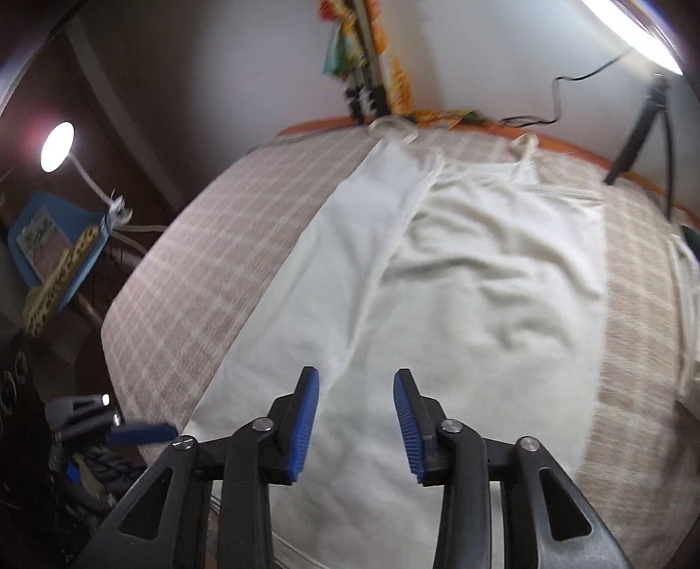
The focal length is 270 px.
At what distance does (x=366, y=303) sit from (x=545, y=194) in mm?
226

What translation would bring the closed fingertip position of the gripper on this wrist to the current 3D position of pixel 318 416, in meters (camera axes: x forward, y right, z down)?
(0.047, -0.025, 0.046)

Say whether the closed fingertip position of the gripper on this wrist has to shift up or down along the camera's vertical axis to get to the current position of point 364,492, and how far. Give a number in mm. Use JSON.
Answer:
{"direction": "down", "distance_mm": 89}

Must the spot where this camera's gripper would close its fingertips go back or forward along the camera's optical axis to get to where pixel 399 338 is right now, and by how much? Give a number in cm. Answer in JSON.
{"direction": "forward", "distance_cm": 5.8}

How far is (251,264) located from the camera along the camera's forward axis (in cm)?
27.7

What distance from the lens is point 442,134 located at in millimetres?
313

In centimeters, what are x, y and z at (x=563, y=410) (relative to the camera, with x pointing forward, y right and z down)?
(12.4, 14.1, 7.3)

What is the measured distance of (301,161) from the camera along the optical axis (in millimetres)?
365

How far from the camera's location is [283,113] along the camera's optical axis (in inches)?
21.37

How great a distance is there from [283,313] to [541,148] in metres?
0.402

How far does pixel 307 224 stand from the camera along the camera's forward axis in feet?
0.927

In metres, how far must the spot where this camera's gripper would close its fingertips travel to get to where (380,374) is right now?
0.055

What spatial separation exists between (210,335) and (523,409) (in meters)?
0.281

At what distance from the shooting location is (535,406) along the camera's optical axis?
134 millimetres

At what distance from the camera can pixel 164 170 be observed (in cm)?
114.3

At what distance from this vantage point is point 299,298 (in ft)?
0.749

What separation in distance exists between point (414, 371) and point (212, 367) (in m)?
0.183

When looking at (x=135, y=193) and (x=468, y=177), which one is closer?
(x=468, y=177)

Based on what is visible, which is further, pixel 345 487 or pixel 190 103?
pixel 190 103

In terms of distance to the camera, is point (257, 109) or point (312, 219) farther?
point (257, 109)

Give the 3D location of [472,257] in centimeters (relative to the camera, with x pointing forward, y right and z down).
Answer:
(19.7, 9.7, -3.5)

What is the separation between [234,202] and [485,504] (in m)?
0.435

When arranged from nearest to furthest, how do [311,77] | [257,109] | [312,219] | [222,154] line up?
[312,219] → [311,77] → [257,109] → [222,154]

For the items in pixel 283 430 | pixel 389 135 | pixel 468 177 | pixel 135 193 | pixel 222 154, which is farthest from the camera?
pixel 135 193

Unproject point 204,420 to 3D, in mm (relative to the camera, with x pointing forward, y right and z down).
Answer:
(193, -130, 106)

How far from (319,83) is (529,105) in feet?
1.359

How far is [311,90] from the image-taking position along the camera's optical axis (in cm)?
44.7
